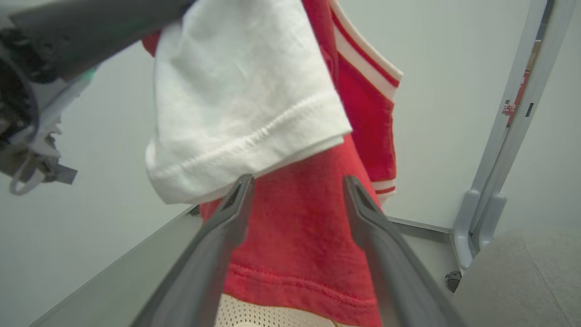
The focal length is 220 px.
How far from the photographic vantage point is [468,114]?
22.83 inches

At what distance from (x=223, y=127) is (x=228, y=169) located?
0.02 metres

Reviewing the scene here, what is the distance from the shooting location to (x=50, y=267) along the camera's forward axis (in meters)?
0.49

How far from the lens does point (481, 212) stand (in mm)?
649

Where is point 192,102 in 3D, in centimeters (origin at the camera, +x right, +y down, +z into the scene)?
(-4.6, -2.8, 10.5)

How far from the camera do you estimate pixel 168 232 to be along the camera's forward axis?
2.803 feet

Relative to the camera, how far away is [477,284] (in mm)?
380

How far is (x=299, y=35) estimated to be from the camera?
0.09 meters

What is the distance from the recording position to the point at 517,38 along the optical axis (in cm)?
48.6

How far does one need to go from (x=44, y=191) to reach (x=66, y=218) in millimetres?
83

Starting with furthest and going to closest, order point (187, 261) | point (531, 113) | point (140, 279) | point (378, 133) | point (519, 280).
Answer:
point (140, 279)
point (531, 113)
point (519, 280)
point (378, 133)
point (187, 261)

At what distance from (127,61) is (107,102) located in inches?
4.89

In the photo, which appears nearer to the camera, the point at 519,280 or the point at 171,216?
the point at 519,280

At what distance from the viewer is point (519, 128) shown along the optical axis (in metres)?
0.55

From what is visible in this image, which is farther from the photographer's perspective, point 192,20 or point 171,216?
point 171,216

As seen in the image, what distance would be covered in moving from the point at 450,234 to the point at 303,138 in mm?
844

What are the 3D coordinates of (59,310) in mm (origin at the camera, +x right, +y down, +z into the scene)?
(-639, 409, 572)
